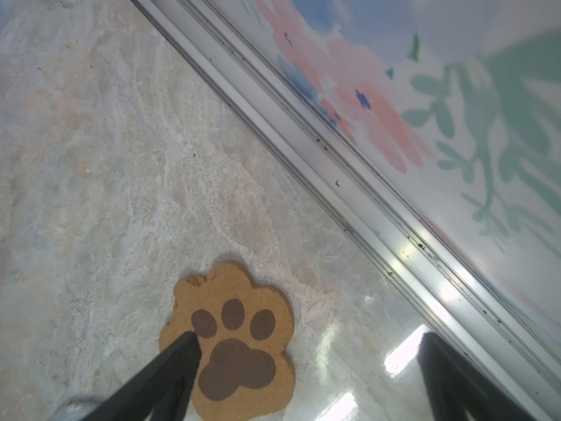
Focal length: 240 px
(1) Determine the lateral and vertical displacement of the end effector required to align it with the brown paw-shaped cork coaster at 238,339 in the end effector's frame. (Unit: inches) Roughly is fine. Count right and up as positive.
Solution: [-2, -3]
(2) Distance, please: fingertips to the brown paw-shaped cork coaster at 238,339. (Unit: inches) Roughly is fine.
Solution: 5
